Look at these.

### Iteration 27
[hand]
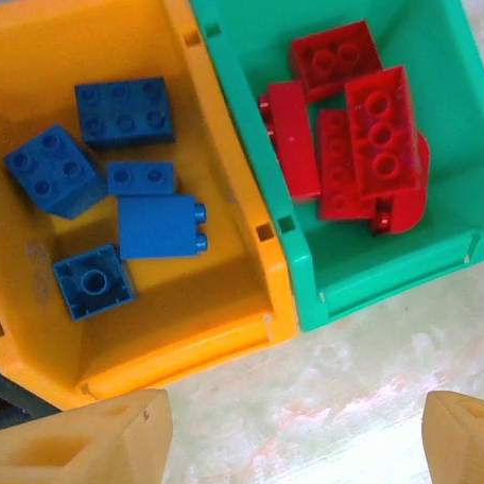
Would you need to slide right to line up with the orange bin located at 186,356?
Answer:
nope

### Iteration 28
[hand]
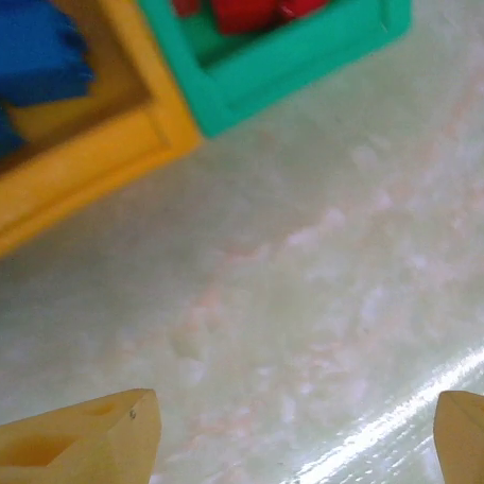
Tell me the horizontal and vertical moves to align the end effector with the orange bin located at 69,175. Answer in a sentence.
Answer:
It needs 0.10 meters left and 0.01 meters up.
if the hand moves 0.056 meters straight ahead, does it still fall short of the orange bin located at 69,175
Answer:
yep
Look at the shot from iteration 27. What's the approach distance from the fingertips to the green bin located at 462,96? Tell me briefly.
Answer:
0.15 meters along the approach axis.
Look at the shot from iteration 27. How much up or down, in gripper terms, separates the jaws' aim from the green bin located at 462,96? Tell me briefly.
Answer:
About 0.04 meters up.
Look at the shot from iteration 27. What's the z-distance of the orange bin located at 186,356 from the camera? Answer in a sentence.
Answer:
I'd say 0.21 meters.
